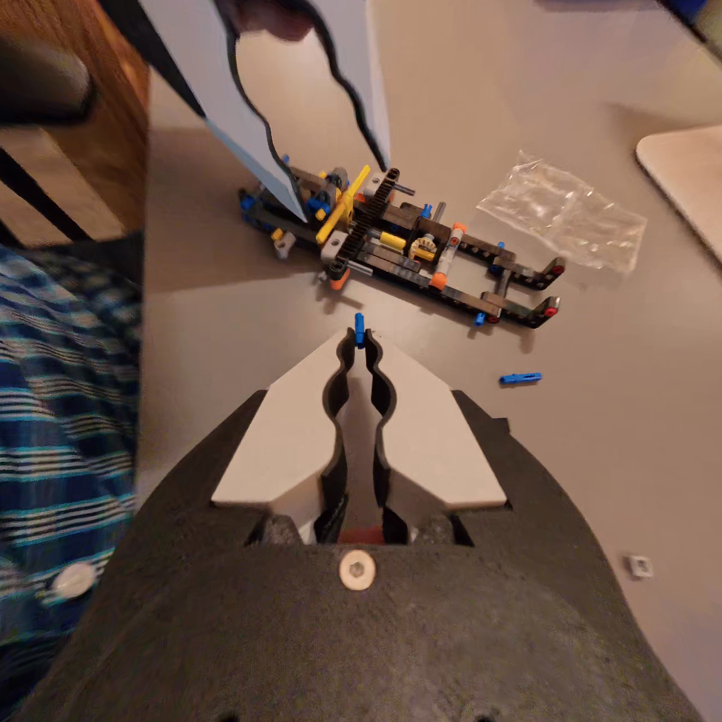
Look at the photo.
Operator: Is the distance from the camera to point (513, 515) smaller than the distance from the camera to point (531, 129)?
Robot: Yes
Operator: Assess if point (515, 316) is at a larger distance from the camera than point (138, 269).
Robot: No
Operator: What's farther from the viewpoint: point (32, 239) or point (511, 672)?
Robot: Point (32, 239)
